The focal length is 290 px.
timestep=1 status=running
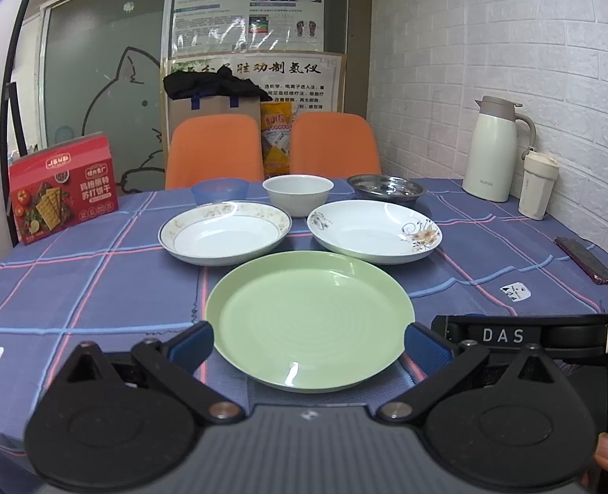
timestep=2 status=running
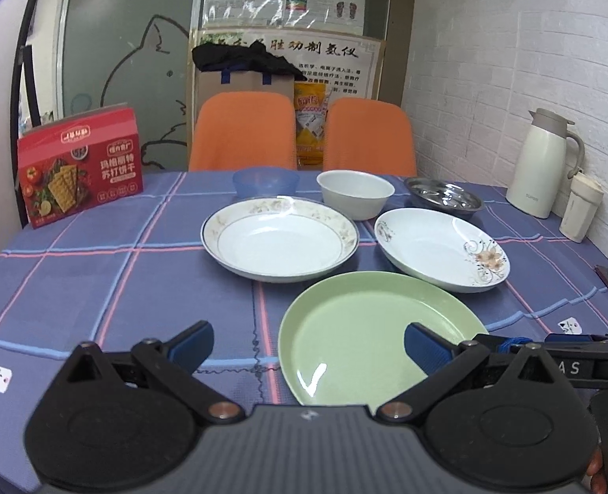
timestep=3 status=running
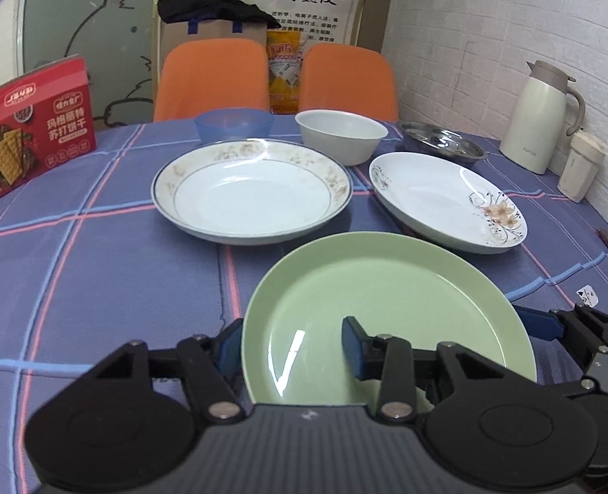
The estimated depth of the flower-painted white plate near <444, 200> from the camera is 0.305 meters.
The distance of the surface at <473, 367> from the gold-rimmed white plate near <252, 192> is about 0.238 meters.
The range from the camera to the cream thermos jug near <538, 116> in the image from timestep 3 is 0.426 meters.
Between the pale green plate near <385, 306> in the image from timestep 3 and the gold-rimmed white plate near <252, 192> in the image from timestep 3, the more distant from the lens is the gold-rimmed white plate.
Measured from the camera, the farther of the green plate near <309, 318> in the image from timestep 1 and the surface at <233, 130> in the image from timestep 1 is the surface at <233, 130> in the image from timestep 1.
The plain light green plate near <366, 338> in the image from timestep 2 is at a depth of 0.231 meters.
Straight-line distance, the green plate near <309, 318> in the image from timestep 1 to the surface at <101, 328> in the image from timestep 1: 0.204 meters.
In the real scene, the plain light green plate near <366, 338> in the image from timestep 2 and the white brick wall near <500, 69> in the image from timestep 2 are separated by 0.980 meters, point to point.
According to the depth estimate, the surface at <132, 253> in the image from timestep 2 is 0.308 meters from the camera.
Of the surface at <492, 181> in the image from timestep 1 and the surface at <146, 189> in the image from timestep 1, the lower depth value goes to the surface at <492, 181> in the image from timestep 1.
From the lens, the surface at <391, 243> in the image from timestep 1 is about 0.385 meters away.
